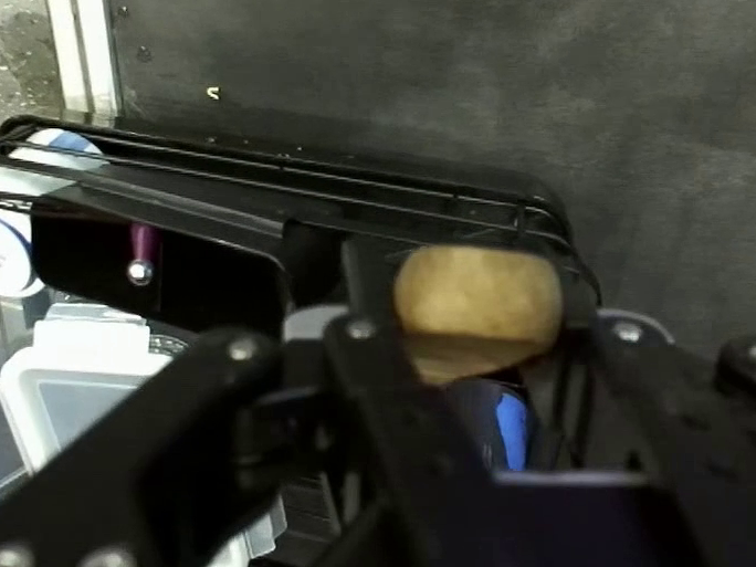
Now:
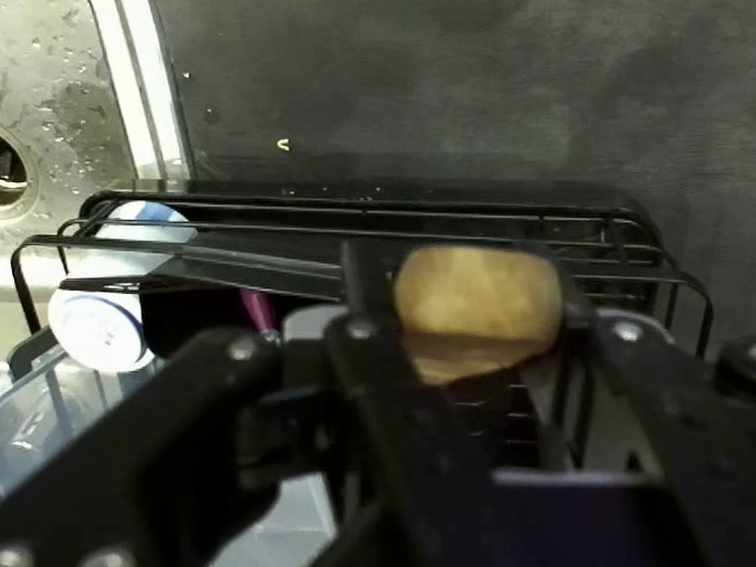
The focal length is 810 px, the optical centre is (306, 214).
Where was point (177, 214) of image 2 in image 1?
[92, 147]
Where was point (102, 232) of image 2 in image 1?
[13, 153]
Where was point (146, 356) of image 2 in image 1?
[35, 284]
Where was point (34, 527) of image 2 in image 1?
on the gripper
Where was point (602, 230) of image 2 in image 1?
[516, 218]
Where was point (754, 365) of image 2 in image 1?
on the gripper
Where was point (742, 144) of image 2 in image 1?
[666, 149]
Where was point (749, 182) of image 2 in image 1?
[670, 190]
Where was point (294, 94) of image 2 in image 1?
[229, 42]
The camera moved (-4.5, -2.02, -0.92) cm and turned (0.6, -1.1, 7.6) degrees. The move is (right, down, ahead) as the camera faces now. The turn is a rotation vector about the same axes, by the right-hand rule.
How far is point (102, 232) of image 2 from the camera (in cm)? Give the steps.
In image 1: (13, 153)
Lens distortion: small
Without the rotation = (13, 153) rotated by (-0.6, 1.1, -7.6) degrees = (26, 200)
Shift in x = 26 - 102 = -76 px
Pixels from centre = 26 - 306 = -280 px
Depth = (focal length * move right - pixels from centre * move ahead) / shift = (810 * (-4.5) - (-280) * (-0.92)) / (-76) = (-3645 - 257.6) / (-76) = -3902.6 / (-76) = 51.4 cm
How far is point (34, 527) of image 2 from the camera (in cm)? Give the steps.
In image 1: it moves with the camera, so can't triangulate
Estimated depth ~ 8.5 cm
